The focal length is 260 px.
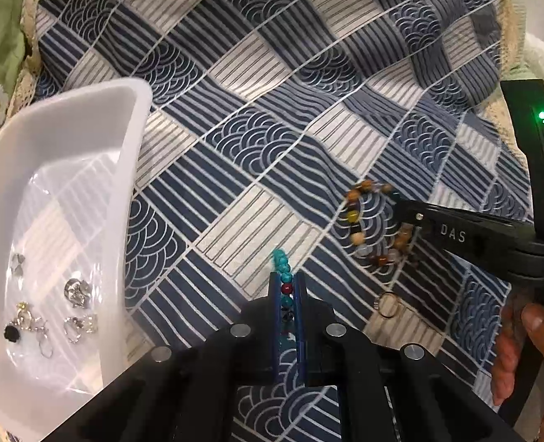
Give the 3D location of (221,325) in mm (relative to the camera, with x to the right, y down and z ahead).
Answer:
(-35, 73, 166)

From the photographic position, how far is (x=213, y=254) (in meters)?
0.187

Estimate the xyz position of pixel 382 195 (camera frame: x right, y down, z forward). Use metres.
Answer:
(0.104, -0.024, 0.225)

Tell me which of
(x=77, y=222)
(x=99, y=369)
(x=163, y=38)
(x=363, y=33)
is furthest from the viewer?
(x=363, y=33)

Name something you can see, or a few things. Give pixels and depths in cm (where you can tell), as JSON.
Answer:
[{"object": "thin gold ring", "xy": [387, 305]}, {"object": "white plastic tray", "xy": [124, 114], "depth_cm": 18.5}, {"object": "turquoise bead bracelet", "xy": [281, 261]}]

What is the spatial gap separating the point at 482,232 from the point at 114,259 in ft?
0.579

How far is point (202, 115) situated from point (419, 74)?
314mm

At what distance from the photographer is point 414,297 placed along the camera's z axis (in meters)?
0.186

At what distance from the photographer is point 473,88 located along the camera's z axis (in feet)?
0.896

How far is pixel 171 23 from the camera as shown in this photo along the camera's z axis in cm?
20.6

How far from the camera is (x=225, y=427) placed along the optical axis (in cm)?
4.5

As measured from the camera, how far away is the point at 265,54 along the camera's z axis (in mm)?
259

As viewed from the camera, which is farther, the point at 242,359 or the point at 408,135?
the point at 408,135

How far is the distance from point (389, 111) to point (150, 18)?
31.0 centimetres

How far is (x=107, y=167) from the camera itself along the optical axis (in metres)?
0.210

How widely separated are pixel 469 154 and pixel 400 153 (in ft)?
0.355

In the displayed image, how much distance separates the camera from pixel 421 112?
27.1 cm

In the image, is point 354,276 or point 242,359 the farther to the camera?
point 354,276
